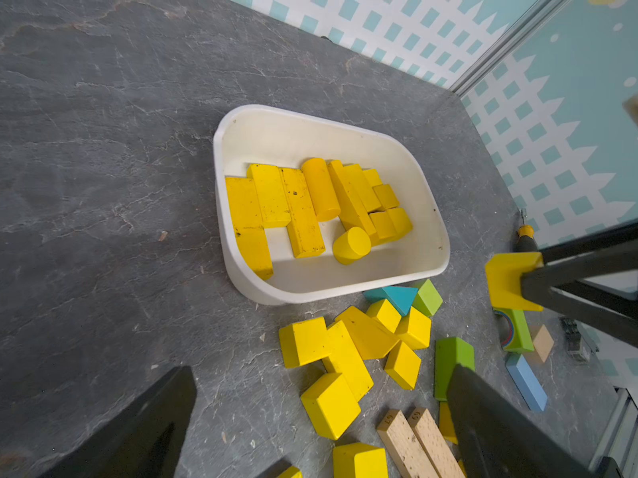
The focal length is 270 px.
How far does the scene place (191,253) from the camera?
21.9 cm

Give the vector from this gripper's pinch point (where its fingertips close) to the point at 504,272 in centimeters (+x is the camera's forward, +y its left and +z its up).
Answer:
(8.2, -12.3, 2.8)

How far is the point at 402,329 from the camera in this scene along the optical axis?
271 millimetres

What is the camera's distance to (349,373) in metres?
0.234

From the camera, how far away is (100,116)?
223 mm

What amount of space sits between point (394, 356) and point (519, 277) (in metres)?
0.141

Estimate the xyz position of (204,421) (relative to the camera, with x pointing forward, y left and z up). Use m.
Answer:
(0.183, 0.077, -0.115)

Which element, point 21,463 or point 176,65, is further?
point 176,65

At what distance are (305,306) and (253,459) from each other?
0.362ft

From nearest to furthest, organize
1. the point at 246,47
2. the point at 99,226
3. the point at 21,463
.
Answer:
the point at 21,463 → the point at 99,226 → the point at 246,47

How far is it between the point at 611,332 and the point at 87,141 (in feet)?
1.220

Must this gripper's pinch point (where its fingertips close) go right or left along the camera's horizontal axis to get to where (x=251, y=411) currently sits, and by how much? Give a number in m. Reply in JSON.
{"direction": "left", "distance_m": 0.050}

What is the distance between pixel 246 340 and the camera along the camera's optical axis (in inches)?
8.46

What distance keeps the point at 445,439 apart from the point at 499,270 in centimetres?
19.4

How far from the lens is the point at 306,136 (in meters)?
0.269

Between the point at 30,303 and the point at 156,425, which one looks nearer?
the point at 156,425

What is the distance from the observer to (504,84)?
0.657m

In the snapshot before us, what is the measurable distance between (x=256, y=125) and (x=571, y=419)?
1.883 feet

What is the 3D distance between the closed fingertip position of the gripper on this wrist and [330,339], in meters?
0.145

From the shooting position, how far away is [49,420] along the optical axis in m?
0.149

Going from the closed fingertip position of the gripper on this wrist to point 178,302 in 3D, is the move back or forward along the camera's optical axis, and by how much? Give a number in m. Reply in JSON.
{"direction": "forward", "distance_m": 0.106}

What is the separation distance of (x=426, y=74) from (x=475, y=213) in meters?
0.388

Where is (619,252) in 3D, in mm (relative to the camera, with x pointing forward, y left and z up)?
(137, -155, -7)

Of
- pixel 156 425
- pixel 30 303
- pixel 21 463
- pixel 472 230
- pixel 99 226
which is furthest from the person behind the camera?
pixel 472 230

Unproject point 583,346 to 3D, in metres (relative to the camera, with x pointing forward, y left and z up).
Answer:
(0.470, -0.462, -0.176)

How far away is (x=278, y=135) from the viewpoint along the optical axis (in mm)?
258

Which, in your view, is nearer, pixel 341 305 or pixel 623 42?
pixel 341 305
